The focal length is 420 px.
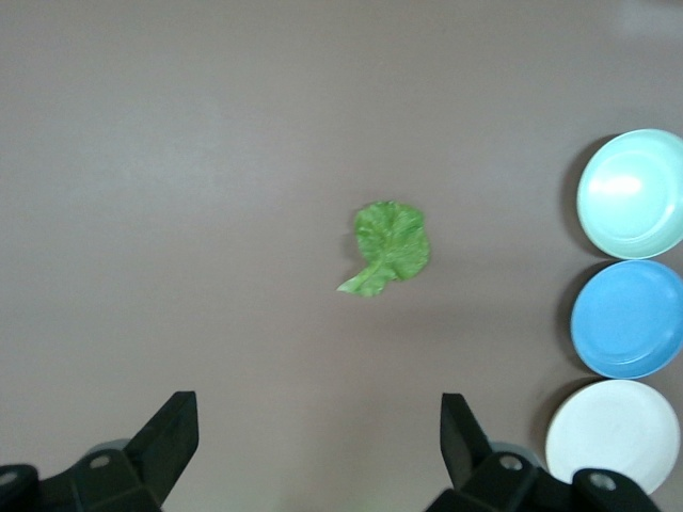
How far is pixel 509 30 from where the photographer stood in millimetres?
614

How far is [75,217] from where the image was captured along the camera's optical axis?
614 mm

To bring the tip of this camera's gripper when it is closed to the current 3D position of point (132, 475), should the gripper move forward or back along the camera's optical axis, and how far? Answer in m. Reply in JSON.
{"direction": "back", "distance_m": 0.065}

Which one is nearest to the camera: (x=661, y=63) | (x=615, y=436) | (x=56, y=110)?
(x=56, y=110)

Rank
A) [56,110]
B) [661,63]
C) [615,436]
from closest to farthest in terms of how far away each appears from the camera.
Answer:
1. [56,110]
2. [661,63]
3. [615,436]

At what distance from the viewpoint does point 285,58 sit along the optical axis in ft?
1.973

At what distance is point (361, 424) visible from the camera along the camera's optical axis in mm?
681

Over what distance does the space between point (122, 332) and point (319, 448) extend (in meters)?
0.367

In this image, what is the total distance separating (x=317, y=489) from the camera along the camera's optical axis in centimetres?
69.1

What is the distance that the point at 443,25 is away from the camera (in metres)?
0.608

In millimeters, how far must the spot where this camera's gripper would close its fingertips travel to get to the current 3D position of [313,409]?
541

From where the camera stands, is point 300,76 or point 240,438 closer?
point 300,76

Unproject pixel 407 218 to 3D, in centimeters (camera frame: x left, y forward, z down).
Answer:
(-9.4, 62.6, -6.4)

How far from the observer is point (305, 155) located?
0.621m

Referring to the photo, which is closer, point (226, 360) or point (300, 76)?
point (300, 76)

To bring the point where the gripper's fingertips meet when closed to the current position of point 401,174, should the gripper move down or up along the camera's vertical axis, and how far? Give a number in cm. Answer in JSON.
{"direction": "up", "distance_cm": 19.4}

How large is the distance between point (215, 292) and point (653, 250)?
0.693m

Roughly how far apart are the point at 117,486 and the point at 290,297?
0.556 meters

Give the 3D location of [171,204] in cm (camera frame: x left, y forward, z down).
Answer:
(26.1, 61.9, -8.5)

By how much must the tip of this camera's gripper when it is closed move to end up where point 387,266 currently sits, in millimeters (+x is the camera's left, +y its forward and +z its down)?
(-77, 474, -54)

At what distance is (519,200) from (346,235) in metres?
0.278

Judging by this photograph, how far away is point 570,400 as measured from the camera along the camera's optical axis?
2.212ft

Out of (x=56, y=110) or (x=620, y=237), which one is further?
(x=620, y=237)

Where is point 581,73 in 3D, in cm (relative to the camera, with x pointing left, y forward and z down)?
(-36.2, 62.8, -28.8)

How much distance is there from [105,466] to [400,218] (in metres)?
0.555

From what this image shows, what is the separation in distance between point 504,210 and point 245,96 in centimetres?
43.0

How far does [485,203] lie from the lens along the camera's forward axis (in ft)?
2.120
